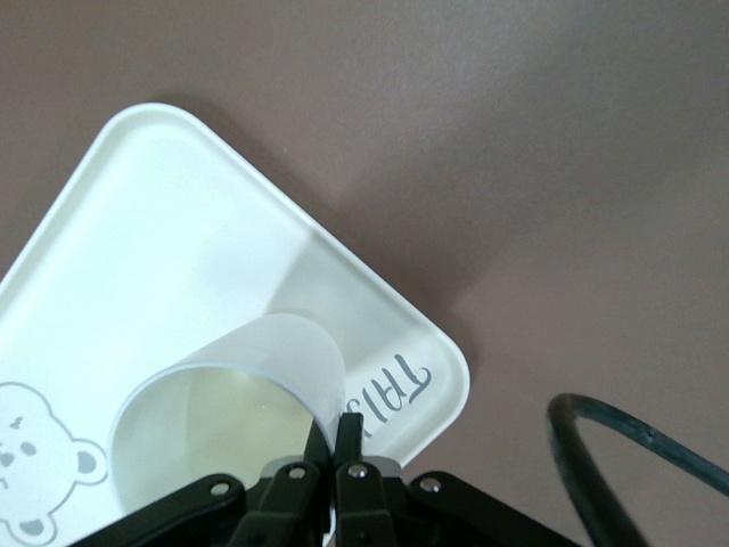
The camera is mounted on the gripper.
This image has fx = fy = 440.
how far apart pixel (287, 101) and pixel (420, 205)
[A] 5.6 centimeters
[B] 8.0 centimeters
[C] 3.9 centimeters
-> [B] 8.0 centimeters
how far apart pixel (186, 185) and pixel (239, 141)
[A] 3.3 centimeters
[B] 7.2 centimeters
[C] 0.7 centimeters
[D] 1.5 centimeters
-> [A] 3.3 centimeters
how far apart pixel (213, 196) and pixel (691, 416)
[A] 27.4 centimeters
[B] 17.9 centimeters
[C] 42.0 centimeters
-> [A] 27.4 centimeters
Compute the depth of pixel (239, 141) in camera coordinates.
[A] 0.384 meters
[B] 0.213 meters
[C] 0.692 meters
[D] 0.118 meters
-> [B] 0.213 meters
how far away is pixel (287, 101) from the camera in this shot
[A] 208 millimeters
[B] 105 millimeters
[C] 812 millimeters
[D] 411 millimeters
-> [A] 208 millimeters
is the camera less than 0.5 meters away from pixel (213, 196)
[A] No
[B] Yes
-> [B] Yes
